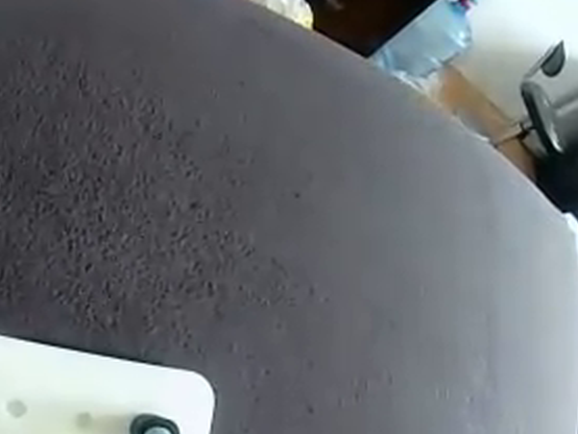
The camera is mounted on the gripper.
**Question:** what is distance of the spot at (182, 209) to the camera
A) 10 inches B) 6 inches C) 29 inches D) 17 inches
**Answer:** B

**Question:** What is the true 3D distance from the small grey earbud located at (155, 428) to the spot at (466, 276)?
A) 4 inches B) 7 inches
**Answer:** B

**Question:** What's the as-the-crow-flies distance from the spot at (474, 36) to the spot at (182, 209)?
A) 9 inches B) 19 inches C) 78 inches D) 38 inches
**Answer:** C

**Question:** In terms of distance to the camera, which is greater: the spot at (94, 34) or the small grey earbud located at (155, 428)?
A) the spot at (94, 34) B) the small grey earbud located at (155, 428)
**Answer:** A

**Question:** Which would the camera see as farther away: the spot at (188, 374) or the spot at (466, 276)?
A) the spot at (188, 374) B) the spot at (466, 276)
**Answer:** B

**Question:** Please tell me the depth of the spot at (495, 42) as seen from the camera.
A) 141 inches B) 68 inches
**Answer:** B

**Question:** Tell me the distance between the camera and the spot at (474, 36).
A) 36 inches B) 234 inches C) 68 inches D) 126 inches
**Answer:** C

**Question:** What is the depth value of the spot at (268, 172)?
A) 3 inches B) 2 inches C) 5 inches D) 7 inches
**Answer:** D

